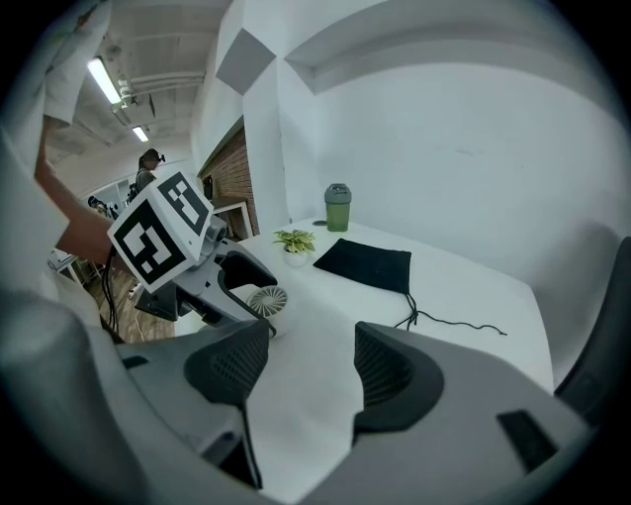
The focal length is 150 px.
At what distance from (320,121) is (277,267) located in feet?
2.13

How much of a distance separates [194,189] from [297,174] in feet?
1.84

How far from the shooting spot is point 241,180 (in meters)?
1.45

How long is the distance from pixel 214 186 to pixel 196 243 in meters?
3.50

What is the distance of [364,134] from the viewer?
439 mm

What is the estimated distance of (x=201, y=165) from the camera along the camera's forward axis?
250.6 cm

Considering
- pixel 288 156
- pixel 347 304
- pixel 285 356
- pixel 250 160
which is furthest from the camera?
pixel 250 160

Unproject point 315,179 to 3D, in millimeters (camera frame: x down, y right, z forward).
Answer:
(-352, 2, 679)

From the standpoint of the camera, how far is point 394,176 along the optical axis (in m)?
0.44

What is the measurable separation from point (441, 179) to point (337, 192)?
324 millimetres

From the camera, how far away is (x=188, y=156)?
320.2 centimetres

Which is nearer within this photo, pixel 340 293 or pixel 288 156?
pixel 340 293

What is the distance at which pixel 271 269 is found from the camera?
0.33 metres

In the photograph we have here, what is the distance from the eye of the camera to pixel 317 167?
0.66 m

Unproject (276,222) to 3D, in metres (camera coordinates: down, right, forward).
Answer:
(-0.161, -0.209, 0.775)

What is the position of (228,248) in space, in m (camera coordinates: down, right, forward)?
(-0.006, -0.117, 0.185)

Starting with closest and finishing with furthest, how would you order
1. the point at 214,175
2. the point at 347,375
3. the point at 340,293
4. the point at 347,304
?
the point at 347,375
the point at 347,304
the point at 340,293
the point at 214,175

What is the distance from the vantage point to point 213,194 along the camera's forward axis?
8.226 feet

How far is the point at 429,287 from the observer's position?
0.25 meters

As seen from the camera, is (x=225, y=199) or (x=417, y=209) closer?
(x=417, y=209)

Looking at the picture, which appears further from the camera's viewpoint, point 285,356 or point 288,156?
point 288,156

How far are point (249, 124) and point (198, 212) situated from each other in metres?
0.86

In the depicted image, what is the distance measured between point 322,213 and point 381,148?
16.03 inches
